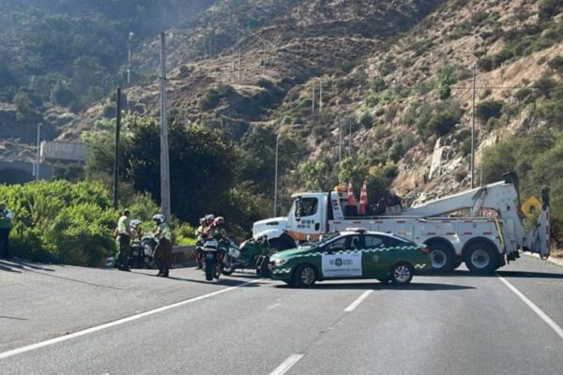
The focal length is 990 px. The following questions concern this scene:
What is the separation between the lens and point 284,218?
33.9 meters

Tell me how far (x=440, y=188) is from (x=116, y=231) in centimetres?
4569

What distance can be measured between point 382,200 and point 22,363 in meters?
23.1

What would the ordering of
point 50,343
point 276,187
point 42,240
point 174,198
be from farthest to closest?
1. point 276,187
2. point 174,198
3. point 42,240
4. point 50,343

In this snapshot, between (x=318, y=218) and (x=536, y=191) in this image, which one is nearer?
(x=318, y=218)

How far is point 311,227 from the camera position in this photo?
3259 centimetres

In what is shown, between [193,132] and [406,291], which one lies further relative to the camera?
[193,132]

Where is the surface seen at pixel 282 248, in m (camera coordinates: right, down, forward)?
(0.05, 2.03, 32.72)

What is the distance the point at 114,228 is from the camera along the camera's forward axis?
1335 inches

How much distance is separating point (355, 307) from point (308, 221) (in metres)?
14.0

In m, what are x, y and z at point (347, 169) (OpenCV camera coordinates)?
(5.02, -1.39, 75.25)

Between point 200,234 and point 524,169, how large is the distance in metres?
36.0

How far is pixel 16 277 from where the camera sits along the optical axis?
22438mm

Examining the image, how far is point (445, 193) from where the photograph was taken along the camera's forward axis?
6912cm

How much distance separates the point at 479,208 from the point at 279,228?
668 cm

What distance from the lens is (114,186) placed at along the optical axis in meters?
41.8

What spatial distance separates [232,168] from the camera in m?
53.4

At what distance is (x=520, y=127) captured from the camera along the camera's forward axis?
7106 cm

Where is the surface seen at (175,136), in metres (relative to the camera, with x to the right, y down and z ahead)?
(-5.64, -2.73, 53.00)

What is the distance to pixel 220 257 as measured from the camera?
85.5ft

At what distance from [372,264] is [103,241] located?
973cm

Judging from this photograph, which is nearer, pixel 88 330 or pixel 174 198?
pixel 88 330

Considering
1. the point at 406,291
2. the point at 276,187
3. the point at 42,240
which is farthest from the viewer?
the point at 276,187
